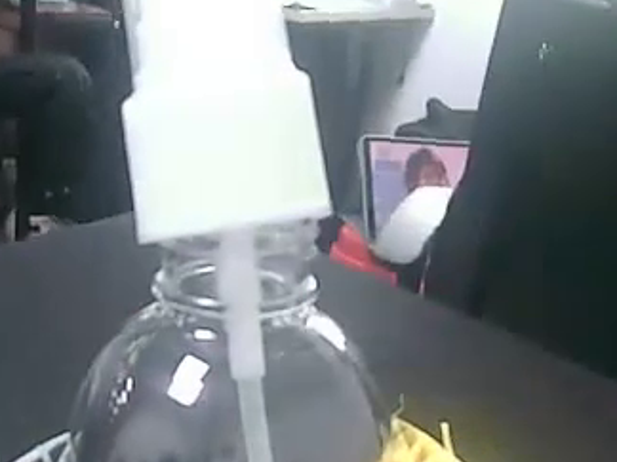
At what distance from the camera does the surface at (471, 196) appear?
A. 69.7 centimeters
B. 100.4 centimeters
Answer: A.
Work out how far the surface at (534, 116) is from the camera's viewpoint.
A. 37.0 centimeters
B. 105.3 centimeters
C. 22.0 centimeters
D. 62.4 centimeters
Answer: D.
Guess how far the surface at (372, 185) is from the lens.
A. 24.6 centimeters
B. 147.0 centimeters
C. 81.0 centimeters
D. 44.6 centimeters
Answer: B.
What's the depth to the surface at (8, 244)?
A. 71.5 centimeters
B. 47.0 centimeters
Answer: B.
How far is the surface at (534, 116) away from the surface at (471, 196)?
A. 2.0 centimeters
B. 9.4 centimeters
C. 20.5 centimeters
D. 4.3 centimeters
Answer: B.
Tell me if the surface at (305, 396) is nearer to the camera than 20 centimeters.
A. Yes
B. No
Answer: A.
